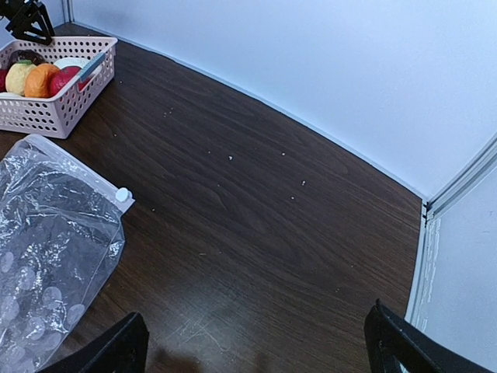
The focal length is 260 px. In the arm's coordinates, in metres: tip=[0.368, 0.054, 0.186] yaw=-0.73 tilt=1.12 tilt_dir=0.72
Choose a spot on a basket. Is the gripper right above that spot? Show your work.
Basket: pixel (46, 116)
Spot straight below the gripper: (215, 350)
Offset right in the image ~ -0.276 m
Offset up in the image ~ 0.245 m
Image right, in the arm's axes = (cos(yaw), sin(yaw)) = (cos(-0.73), sin(-0.73)) = (0.745, -0.667)
Image up, in the arm's axes = (-sin(yaw), cos(yaw)) = (0.667, 0.745)
Move = offset right * image right + offset up * image up = -0.276 * (0.745, -0.667) + 0.245 * (0.667, 0.745) = (-0.042, 0.367) m
Target = tip + move = (0.368, 0.054) + (-0.042, 0.367) = (0.326, 0.421) m
Length of the move = sqrt((-0.042)**2 + 0.367**2) = 0.369 m
Lined up (within 0.02 m)? 0.369 >= 0.02, so no
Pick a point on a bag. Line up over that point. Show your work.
Bag: pixel (46, 256)
Spot straight below the gripper: (215, 350)
Offset right in the image ~ -0.204 m
Offset up in the image ~ 0.069 m
Image right, in the arm's axes = (cos(yaw), sin(yaw)) = (cos(-0.73), sin(-0.73)) = (0.745, -0.667)
Image up, in the arm's axes = (-sin(yaw), cos(yaw)) = (0.667, 0.745)
Move = offset right * image right + offset up * image up = -0.204 * (0.745, -0.667) + 0.069 * (0.667, 0.745) = (-0.106, 0.187) m
Target = tip + move = (0.368, 0.054) + (-0.106, 0.187) = (0.262, 0.241) m
Length of the move = sqrt((-0.106)**2 + 0.187**2) = 0.215 m
Lined up before the move (within 0.02 m)? 0.215 >= 0.02, so no
